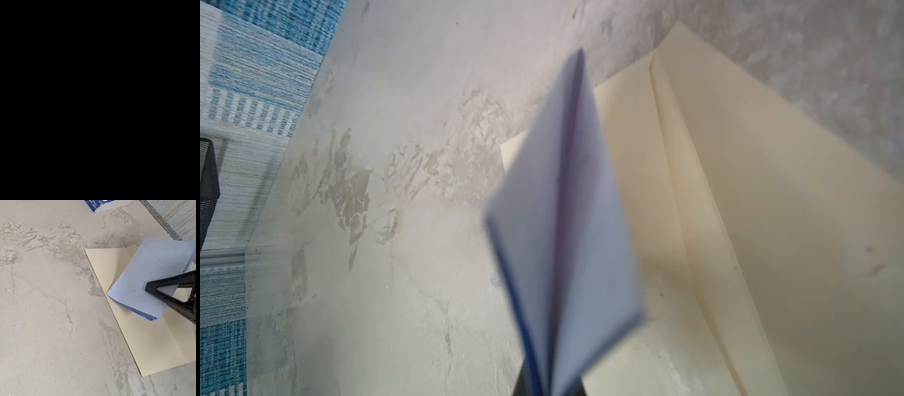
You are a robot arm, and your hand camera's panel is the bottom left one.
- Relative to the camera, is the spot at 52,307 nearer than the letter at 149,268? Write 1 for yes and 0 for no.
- 1
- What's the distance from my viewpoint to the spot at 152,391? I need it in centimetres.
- 42.3 centimetres
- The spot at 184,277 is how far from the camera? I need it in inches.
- 16.6 inches
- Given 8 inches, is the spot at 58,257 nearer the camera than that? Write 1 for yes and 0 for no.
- 0
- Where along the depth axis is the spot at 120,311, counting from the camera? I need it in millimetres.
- 460 millimetres
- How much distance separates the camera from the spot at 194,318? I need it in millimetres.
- 406 millimetres
